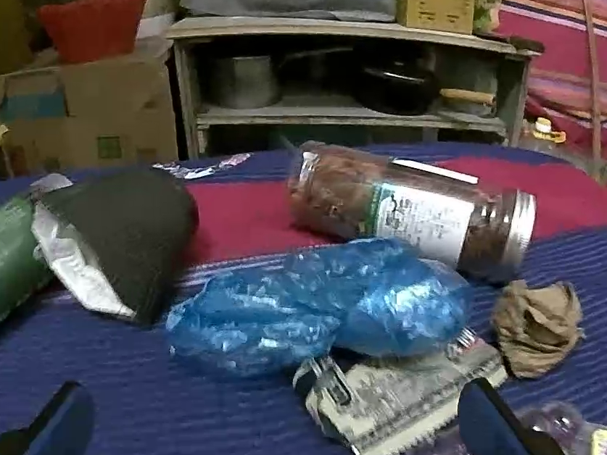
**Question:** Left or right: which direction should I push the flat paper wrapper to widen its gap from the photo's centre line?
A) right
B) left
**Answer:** A)

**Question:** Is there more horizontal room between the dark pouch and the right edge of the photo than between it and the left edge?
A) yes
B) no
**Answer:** A)

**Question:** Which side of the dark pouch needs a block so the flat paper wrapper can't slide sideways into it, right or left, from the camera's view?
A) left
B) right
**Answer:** B)

